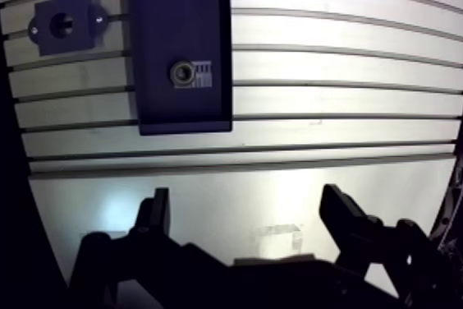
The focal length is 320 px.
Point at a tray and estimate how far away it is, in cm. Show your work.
Pixel: (173, 34)
Endpoints: (133, 67), (231, 66)
Span in pixels = sqrt((231 - 133)**2 + (67 - 66)**2) = 98 px
Real span ~ 12.7 cm
Distance = focal length * real span / span in pixels = 320 * 12.7 / 98 = 41.5 cm
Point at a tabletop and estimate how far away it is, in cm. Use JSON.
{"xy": [354, 99], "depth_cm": 43.0}
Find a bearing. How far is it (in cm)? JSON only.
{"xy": [181, 73], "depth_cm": 40.8}
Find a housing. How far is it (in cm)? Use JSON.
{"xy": [61, 25], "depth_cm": 37.6}
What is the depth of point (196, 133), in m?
0.421
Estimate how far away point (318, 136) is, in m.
0.456
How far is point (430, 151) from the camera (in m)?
0.470
